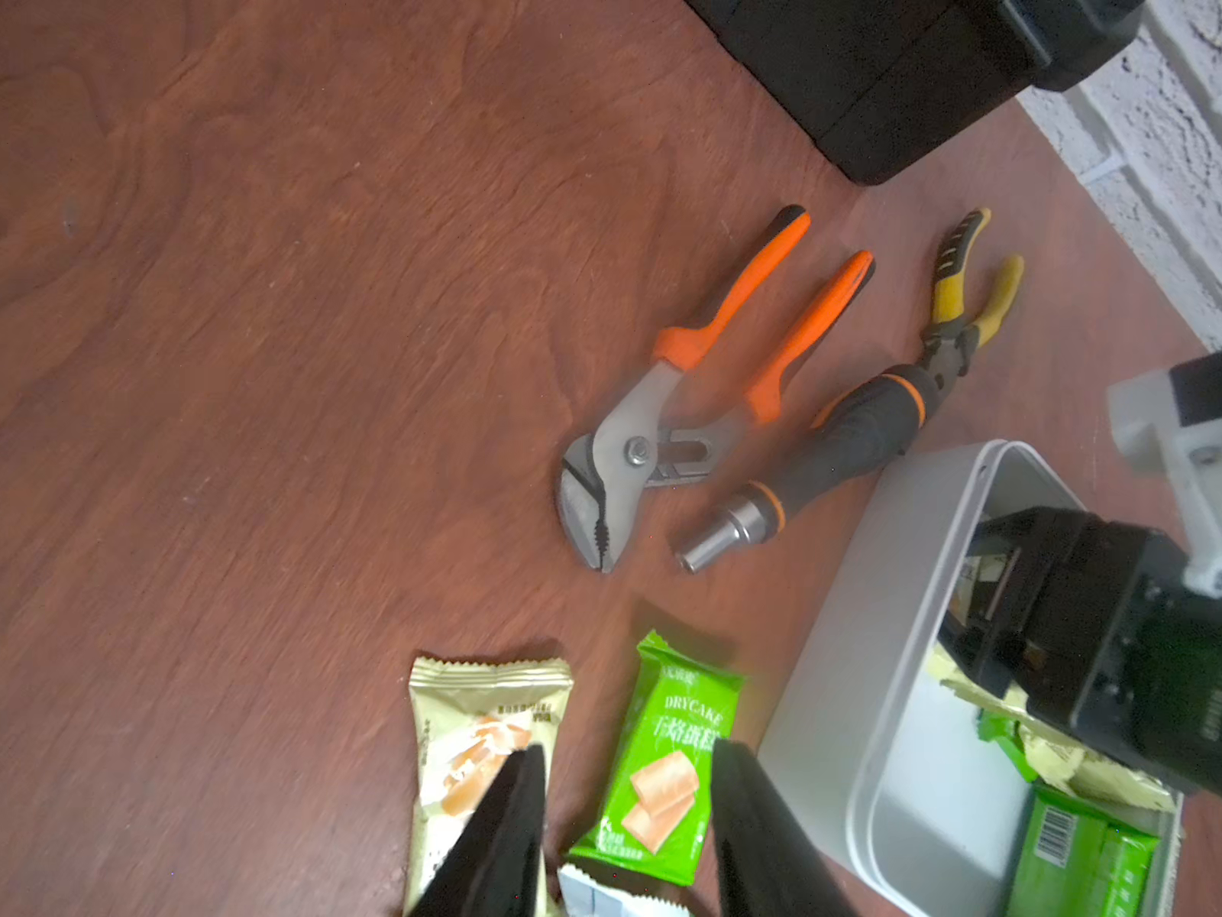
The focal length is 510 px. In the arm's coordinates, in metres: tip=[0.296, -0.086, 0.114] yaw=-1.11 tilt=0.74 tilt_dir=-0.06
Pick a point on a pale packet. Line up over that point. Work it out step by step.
Pale packet: at (467, 730)
Where the gripper would land: (522, 660)
Gap right in the image ~ -0.019 m
Gap up in the image ~ -0.017 m
Image right, in the arm's axes = (cos(yaw), sin(yaw)) = (cos(-1.11), sin(-1.11)) = (0.445, -0.896)
Image up, in the arm's axes = (-sin(yaw), cos(yaw)) = (0.896, 0.445)
Move = gap right * image right + gap up * image up = -0.019 * (0.445, -0.896) + (-0.017) * (0.896, 0.445) = (-0.024, 0.009) m
Goal = tip + move = (0.296, -0.086) + (-0.024, 0.009) = (0.272, -0.077) m
Length of the move = sqrt((-0.024)**2 + 0.009**2) = 0.026 m
Lined up to begin with (within 0.02 m)? 0.026 >= 0.02, so no
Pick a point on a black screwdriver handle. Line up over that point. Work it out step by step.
Black screwdriver handle: at (848, 445)
Where the gripper would land: (522, 660)
Gap right in the image ~ 0.136 m
Gap up in the image ~ 0.079 m
Image right, in the arm's axes = (cos(yaw), sin(yaw)) = (cos(-1.11), sin(-1.11)) = (0.445, -0.896)
Image up, in the arm's axes = (-sin(yaw), cos(yaw)) = (0.896, 0.445)
Move = gap right * image right + gap up * image up = 0.136 * (0.445, -0.896) + 0.079 * (0.896, 0.445) = (0.131, -0.087) m
Goal = tip + move = (0.296, -0.086) + (0.131, -0.087) = (0.427, -0.173) m
Length of the move = sqrt(0.131**2 + (-0.087)**2) = 0.157 m
Lined up to begin with (within 0.02 m)? 0.157 >= 0.02, so no
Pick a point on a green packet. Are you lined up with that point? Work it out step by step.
Green packet: at (657, 753)
Where the gripper would land: (522, 660)
Gap right in the image ~ 0.048 m
Gap up in the image ~ -0.033 m
Image right, in the arm's axes = (cos(yaw), sin(yaw)) = (cos(-1.11), sin(-1.11)) = (0.445, -0.896)
Image up, in the arm's axes = (-sin(yaw), cos(yaw)) = (0.896, 0.445)
Move = gap right * image right + gap up * image up = 0.048 * (0.445, -0.896) + (-0.033) * (0.896, 0.445) = (-0.008, -0.058) m
Goal = tip + move = (0.296, -0.086) + (-0.008, -0.058) = (0.288, -0.144) m
Length of the move = sqrt((-0.008)**2 + (-0.058)**2) = 0.059 m
Lined up (within 0.02 m)? 0.059 >= 0.02, so no
